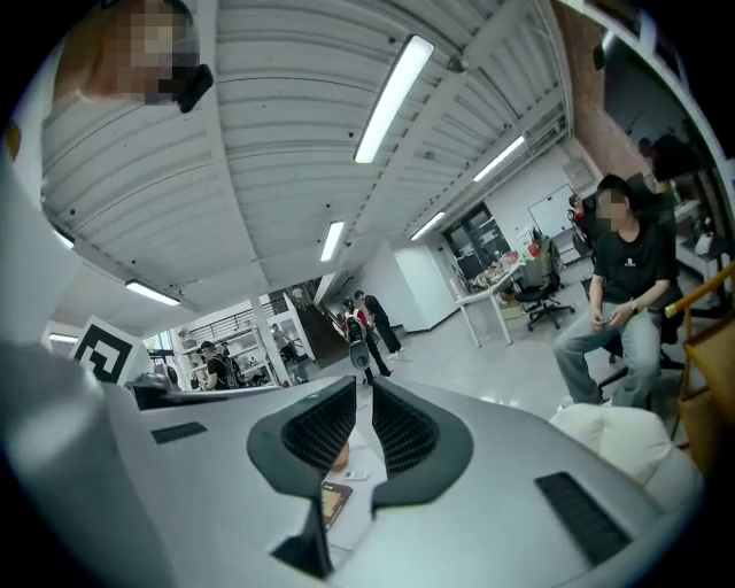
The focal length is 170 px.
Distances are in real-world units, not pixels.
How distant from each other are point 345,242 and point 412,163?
83.23 inches

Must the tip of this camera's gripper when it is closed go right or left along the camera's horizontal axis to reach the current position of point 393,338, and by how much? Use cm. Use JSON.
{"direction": "right", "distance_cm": 57.4}

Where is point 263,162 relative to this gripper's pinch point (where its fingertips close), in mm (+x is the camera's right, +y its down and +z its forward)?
(-1059, -1412, 1287)

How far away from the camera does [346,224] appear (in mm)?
3264

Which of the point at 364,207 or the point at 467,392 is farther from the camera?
the point at 364,207

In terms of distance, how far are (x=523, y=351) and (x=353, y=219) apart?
3.397 m

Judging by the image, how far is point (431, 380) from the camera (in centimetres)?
217.8

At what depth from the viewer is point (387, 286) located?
5192 mm

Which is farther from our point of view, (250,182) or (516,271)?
(516,271)

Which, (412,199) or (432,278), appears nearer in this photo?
(412,199)

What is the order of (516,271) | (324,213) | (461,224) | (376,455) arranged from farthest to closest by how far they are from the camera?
(461,224) > (324,213) > (516,271) > (376,455)

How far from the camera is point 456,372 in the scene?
2.045 m

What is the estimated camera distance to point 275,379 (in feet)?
11.592

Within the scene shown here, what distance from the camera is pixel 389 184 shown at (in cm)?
232.0

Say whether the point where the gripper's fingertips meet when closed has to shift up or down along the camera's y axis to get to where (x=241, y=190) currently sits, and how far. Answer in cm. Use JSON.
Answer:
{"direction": "up", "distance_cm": 124.0}

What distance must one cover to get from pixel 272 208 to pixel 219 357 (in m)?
2.327

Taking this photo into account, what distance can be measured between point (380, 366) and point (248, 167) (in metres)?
3.449

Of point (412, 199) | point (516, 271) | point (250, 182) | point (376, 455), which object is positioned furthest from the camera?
point (412, 199)

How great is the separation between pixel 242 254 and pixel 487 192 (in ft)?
18.102

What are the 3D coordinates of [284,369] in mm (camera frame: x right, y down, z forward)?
(-2015, 1823, 3840)

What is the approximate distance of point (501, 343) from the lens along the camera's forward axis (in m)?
2.054

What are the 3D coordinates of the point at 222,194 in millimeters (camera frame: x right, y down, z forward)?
(-1623, -1119, 1470)

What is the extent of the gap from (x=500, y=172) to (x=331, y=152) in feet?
12.894

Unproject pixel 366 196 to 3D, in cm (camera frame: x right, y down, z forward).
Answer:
(-0.4, -162.2, 269.3)

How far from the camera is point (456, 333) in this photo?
3402mm

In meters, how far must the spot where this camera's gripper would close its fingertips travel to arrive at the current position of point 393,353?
3.900

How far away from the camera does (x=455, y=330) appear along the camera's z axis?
3668 millimetres
